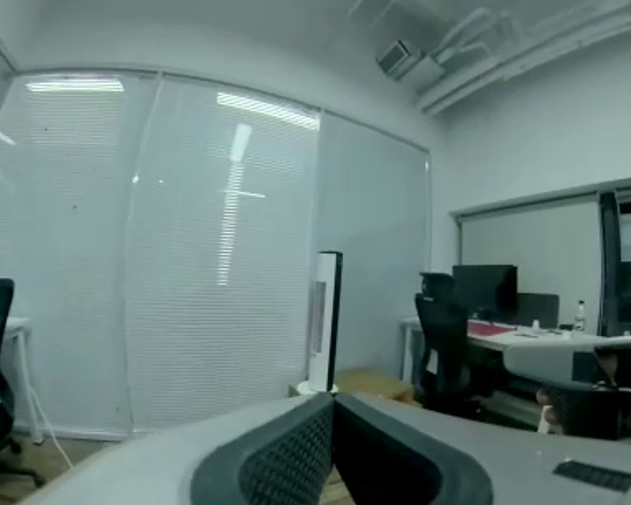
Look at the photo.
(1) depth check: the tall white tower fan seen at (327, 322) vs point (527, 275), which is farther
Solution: Point (527, 275).
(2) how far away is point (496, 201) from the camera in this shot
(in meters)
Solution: Around 1.85 meters.
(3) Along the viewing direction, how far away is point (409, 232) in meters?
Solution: Around 2.11 meters.
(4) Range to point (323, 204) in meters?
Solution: Around 1.77 meters.
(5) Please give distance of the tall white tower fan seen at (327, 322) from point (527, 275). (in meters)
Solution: Around 1.70 meters.
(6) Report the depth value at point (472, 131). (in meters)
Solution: Around 2.08 meters.
